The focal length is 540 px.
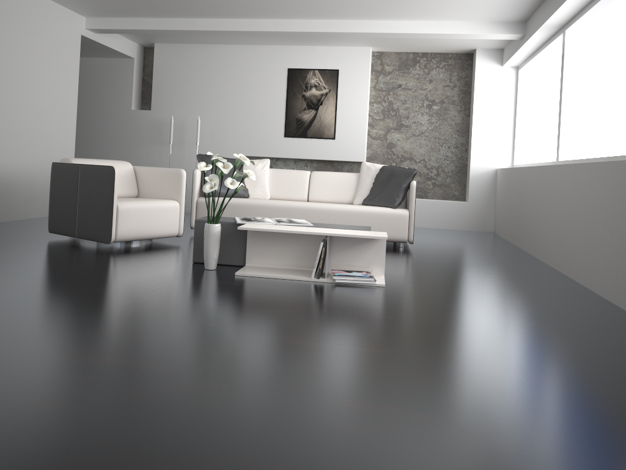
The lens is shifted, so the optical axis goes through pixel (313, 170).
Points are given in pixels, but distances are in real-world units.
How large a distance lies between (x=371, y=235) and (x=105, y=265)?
1.77m

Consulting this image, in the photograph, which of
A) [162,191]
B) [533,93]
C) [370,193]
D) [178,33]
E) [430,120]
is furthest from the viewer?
[430,120]

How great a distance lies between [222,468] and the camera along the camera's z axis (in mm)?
1261

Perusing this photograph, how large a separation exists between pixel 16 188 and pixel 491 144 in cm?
587

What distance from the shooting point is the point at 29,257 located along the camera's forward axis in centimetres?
374

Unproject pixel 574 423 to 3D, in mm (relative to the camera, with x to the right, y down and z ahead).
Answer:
(775, 751, 1596)

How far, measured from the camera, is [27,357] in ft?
6.19

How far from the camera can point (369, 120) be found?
25.9 feet

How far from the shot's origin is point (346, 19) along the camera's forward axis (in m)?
6.31

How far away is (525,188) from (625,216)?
8.30 ft

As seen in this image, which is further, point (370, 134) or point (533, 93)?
point (370, 134)

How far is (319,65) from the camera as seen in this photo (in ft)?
25.4

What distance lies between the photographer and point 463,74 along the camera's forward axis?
7.70 meters

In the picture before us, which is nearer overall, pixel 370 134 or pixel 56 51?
pixel 56 51

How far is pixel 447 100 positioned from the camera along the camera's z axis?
25.4ft

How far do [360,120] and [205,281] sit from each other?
4.78 metres

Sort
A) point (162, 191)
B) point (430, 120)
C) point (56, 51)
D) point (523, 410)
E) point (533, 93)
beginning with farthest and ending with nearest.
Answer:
point (430, 120)
point (533, 93)
point (56, 51)
point (162, 191)
point (523, 410)

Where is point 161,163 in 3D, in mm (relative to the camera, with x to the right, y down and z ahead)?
(-2277, -109, 8099)

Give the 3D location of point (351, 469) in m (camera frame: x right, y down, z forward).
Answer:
(0.09, 0.71, 1.29)

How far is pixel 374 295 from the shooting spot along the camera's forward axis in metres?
3.15

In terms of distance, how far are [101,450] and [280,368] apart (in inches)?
28.5

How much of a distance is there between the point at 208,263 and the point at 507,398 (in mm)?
2304
